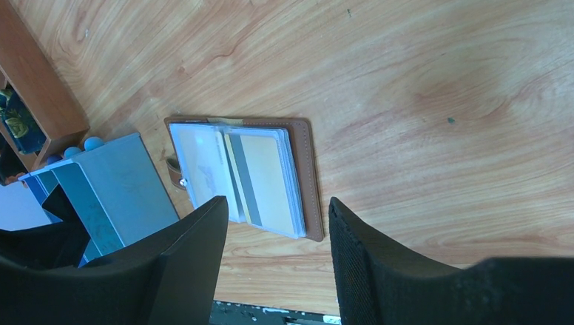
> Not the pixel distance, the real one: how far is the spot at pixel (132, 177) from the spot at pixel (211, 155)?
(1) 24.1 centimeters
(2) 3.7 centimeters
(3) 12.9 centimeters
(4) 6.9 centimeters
(3) 12.9 centimeters
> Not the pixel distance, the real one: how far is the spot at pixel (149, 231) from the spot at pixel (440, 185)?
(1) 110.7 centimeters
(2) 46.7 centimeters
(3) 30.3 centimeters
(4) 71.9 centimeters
(3) 30.3 centimeters
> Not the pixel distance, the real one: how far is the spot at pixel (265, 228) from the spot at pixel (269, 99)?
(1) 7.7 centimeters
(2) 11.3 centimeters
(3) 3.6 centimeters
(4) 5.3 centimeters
(2) 11.3 centimeters
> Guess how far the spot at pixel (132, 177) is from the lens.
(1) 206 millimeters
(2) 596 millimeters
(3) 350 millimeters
(3) 350 millimeters
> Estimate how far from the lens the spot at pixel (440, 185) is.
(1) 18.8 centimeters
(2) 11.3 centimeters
(1) 18.8 centimeters
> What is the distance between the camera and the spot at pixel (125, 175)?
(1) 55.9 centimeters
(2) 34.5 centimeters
(2) 34.5 centimeters
